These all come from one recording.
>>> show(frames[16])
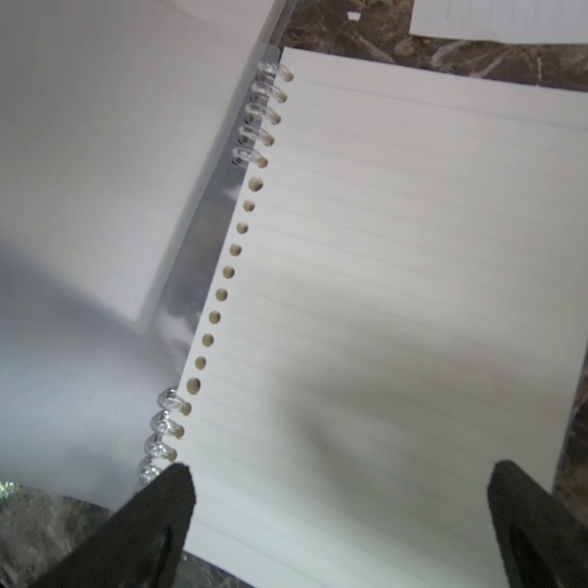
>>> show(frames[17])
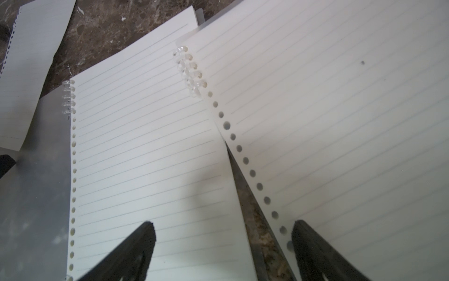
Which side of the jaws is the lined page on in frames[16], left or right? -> right
